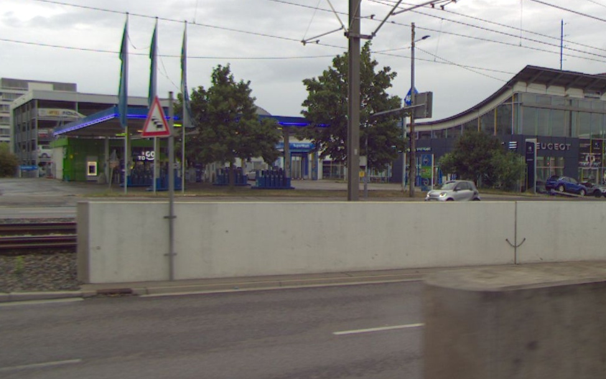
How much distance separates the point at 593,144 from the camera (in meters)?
64.7

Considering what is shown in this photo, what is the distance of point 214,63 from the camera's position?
39052 millimetres

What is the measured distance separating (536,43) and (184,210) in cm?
879

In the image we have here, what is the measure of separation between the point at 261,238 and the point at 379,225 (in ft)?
9.20

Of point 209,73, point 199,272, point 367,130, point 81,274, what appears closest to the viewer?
point 81,274

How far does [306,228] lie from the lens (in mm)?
12572

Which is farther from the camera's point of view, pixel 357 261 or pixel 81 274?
pixel 357 261

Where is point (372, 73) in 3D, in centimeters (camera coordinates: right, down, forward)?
(499, -787, 4290)

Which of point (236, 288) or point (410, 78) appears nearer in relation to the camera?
point (236, 288)

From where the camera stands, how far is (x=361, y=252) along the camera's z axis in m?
13.2

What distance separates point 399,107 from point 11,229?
32.8 meters

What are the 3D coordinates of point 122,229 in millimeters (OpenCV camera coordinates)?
(-3112, 671, 10896)

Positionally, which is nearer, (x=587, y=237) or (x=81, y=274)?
(x=81, y=274)

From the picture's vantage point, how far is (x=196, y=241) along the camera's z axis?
11.5 metres

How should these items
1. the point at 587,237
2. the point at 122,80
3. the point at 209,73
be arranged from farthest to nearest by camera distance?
1. the point at 209,73
2. the point at 122,80
3. the point at 587,237

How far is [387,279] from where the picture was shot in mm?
11786

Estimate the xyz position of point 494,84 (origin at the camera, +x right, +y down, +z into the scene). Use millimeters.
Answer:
(18986, -10006, 59364)

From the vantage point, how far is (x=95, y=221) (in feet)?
35.1

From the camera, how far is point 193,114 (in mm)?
37412

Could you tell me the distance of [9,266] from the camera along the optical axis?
10533 mm

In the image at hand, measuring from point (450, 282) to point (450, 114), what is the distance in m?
57.4

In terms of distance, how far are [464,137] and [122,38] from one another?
33.5 meters

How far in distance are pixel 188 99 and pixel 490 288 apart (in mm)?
30560
